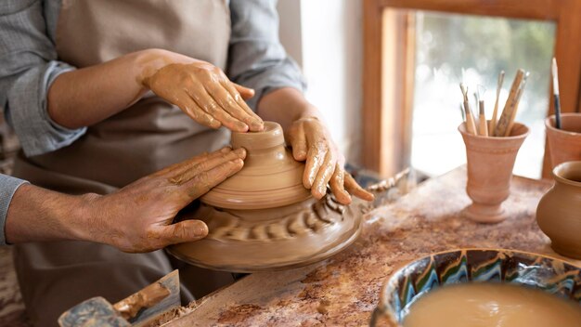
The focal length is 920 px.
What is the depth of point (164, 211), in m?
1.112
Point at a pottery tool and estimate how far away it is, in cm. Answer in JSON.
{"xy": [556, 94], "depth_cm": 125.5}
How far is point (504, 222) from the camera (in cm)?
124.9
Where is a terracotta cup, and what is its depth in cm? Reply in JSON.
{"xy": [490, 172], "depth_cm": 123.7}
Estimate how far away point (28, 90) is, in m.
1.307
